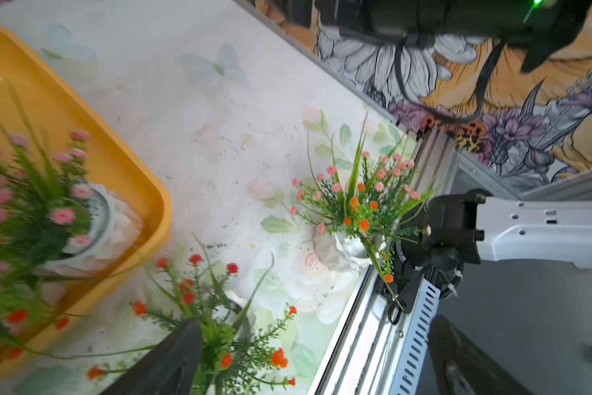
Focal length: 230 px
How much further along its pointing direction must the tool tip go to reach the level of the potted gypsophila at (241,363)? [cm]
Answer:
Approx. 4.7 centimetres.
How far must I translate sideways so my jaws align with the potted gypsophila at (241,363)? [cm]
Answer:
Left: 6.1 centimetres.
